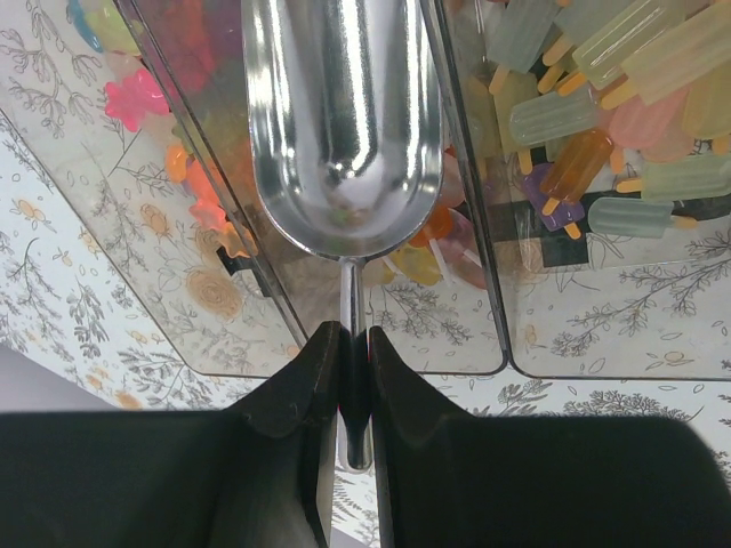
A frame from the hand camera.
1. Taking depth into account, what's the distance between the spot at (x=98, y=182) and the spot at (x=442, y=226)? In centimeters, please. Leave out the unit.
19.9
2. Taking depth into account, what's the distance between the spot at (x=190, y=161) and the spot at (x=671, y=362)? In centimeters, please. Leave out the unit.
24.7
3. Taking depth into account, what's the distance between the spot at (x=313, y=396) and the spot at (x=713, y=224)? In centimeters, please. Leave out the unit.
16.4
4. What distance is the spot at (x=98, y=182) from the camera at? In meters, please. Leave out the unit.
0.255
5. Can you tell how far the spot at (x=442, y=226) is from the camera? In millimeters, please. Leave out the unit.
186
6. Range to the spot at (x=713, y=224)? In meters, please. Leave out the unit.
0.162
